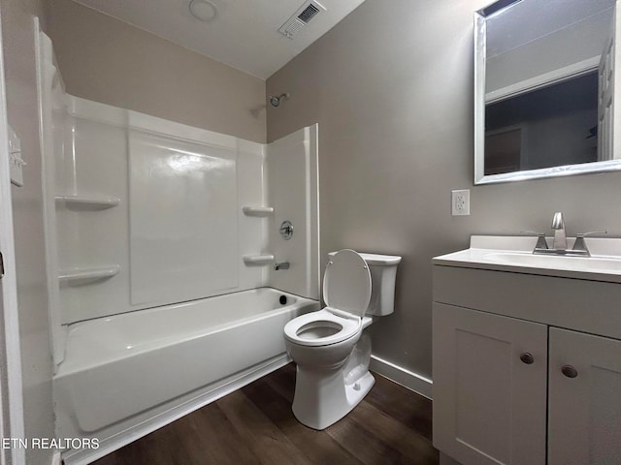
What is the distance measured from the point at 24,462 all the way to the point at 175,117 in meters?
2.06

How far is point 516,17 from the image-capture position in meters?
1.08

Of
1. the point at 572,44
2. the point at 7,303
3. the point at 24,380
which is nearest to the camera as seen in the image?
the point at 7,303

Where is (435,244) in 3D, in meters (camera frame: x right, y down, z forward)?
(0.68, 0.07, 1.32)

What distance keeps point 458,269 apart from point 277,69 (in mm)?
2345

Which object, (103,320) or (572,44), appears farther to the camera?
(103,320)

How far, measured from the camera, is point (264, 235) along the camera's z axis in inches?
95.3

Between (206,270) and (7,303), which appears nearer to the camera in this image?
(7,303)

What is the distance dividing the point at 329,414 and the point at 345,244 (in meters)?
1.01

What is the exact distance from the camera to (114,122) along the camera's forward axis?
166 centimetres

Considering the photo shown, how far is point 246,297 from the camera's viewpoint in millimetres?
2240

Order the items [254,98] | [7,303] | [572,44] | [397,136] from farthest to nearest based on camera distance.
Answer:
[254,98] → [397,136] → [572,44] → [7,303]

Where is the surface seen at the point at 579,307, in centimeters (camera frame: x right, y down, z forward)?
(72, 20, 65)

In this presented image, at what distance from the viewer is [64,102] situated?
1.43m

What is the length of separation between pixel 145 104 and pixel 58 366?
1737 mm

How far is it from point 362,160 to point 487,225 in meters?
0.83

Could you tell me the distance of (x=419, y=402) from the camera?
1333 millimetres

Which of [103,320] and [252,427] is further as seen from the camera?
[103,320]

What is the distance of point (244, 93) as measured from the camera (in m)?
2.31

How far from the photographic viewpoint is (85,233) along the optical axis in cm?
157

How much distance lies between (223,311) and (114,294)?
0.79 m

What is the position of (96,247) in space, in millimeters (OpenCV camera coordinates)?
(-1423, 100, 1603)

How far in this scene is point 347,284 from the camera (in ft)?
4.95
